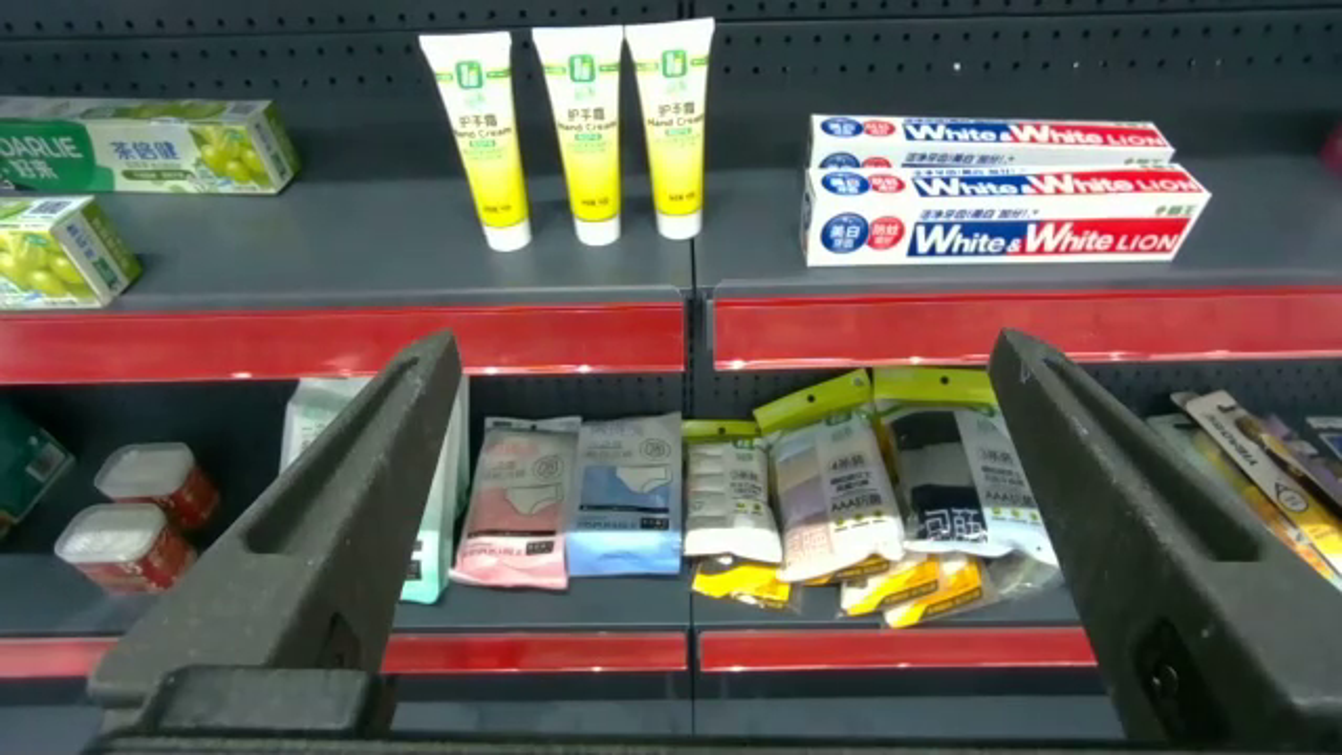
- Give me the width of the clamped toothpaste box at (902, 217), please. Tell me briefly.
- Something like 50 millimeters.
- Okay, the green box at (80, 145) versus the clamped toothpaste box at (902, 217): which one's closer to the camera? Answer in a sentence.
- That would be the clamped toothpaste box.
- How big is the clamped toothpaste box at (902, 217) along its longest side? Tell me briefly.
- Probably 219 millimeters.
